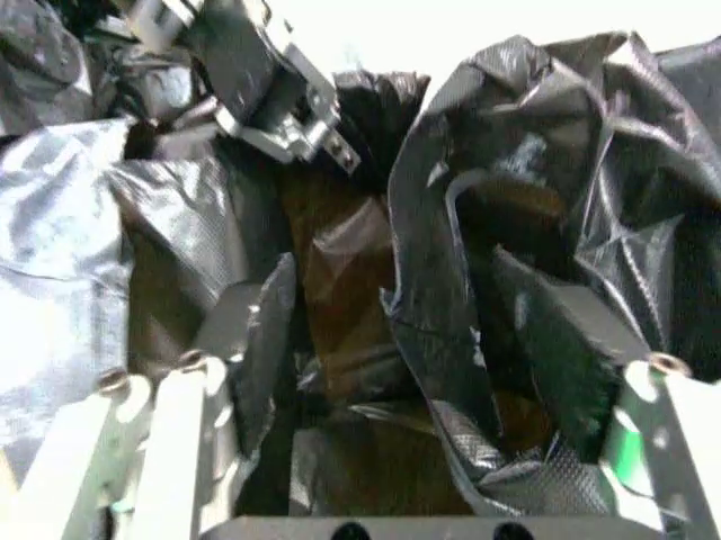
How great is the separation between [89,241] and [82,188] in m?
0.016

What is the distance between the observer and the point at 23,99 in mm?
550

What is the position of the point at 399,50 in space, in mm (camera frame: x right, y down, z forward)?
(63, -232, 503)

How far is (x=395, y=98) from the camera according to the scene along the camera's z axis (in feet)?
0.656

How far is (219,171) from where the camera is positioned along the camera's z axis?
152 millimetres

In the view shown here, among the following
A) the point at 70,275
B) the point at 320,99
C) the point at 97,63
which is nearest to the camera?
the point at 70,275

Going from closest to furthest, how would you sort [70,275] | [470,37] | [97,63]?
[70,275] < [470,37] < [97,63]

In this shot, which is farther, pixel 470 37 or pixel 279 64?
pixel 470 37

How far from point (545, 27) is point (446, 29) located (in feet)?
0.384

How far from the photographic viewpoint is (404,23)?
490 millimetres

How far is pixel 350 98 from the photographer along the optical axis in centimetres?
19.9

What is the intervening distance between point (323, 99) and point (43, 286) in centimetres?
11.5

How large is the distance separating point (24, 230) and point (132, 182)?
3.3 centimetres

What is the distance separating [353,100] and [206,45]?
3.24 inches

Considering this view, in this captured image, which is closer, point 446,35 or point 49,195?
point 49,195

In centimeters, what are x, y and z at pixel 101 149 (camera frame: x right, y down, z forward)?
(-9.1, -3.4, 13.1)

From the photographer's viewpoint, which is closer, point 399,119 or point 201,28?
point 201,28

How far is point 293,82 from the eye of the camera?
0.151m

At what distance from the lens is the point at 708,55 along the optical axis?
0.309 m

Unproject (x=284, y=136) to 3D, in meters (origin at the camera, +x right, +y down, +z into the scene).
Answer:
(-0.032, -0.047, 0.167)

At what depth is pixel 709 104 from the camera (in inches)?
12.04

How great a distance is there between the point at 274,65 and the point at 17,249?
9.6 centimetres

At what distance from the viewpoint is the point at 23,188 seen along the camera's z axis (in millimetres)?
120
